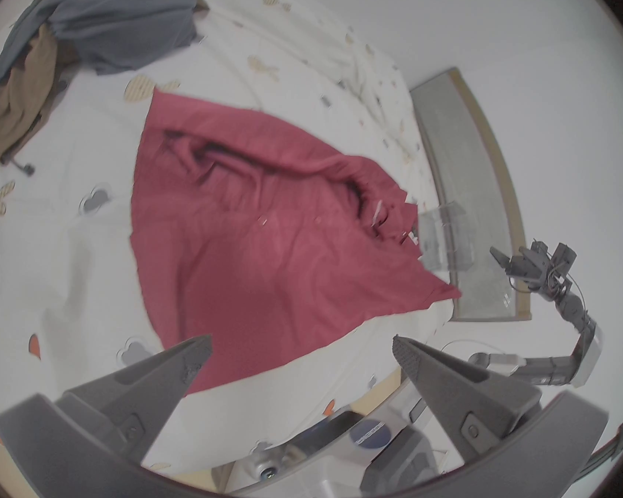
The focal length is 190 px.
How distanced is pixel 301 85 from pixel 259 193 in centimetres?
33.4

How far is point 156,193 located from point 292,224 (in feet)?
0.609

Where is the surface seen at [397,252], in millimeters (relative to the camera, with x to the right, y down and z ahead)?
(201, 8, 429)

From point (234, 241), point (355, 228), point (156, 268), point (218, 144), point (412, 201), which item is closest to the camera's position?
point (156, 268)

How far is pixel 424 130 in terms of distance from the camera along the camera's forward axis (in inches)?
38.49

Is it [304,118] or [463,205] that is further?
[463,205]

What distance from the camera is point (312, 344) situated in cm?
25.9

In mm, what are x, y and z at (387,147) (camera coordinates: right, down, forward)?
(266, -349, 591)

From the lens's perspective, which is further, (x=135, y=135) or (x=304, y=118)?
(x=304, y=118)

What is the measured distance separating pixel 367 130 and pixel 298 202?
0.410 metres

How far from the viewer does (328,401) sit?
29.5cm

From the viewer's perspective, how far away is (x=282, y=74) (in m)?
0.330

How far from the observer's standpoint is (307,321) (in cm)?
26.4

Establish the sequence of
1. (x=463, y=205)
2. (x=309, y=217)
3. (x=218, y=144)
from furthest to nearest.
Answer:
(x=463, y=205) → (x=309, y=217) → (x=218, y=144)

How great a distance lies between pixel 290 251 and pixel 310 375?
206 mm

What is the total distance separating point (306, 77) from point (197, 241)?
1.574 ft

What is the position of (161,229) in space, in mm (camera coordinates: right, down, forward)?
(-161, -20, 169)

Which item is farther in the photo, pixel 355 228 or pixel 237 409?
pixel 355 228

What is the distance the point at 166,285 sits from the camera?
15.8 centimetres

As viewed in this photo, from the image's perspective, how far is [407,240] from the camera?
509 mm

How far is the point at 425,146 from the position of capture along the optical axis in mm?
984

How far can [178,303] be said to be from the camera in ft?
0.540

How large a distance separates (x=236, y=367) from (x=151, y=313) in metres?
0.112
